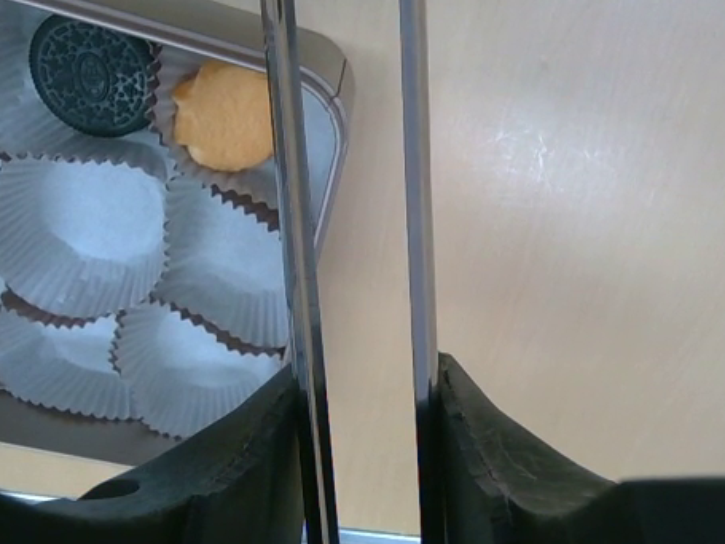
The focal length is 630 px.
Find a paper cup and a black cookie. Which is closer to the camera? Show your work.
Paper cup: at (78, 227), depth ≈ 26.7 cm
Black cookie: at (90, 69), depth ≈ 22.0 cm
Comparison: 22.0 < 26.7
Closer to the camera: black cookie
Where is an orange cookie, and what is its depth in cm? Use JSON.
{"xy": [223, 109], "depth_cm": 22.2}
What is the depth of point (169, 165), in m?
0.233
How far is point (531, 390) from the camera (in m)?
0.324
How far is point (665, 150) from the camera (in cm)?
25.6
